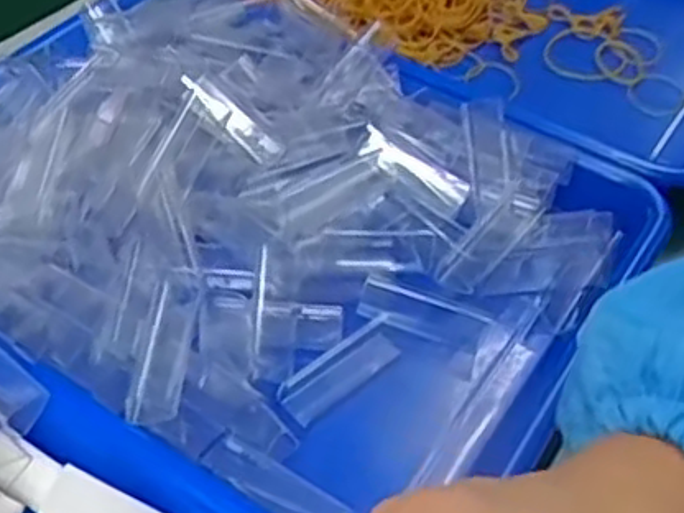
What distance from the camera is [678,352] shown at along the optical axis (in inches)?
9.59

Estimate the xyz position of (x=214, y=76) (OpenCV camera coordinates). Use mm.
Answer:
(-58, -82, 422)

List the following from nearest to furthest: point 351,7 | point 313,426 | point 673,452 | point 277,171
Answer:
1. point 673,452
2. point 313,426
3. point 277,171
4. point 351,7

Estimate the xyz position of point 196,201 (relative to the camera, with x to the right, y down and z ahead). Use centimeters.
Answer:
(-6.2, -2.3, 39.4)

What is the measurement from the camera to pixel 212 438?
35.2 cm

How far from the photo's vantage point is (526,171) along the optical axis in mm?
432

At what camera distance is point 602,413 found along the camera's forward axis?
10.26 inches

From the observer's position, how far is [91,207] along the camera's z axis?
1.266 feet

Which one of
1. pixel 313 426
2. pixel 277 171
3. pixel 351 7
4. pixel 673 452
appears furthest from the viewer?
pixel 351 7

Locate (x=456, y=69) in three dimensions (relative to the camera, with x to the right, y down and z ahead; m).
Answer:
(0.064, -0.105, 0.526)

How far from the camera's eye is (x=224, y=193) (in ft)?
1.32

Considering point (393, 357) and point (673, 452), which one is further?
point (393, 357)

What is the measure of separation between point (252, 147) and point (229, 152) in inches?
0.43

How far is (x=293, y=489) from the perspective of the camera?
13.58 inches

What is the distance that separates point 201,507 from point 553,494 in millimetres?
141

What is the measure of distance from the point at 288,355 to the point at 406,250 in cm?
6.7

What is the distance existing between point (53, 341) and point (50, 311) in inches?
0.46

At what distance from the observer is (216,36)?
1.431ft

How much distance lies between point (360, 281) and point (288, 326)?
35 millimetres

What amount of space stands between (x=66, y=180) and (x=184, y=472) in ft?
0.45

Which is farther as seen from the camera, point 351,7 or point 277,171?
point 351,7

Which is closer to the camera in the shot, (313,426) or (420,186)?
(313,426)

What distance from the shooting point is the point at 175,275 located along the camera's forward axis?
37.8 centimetres
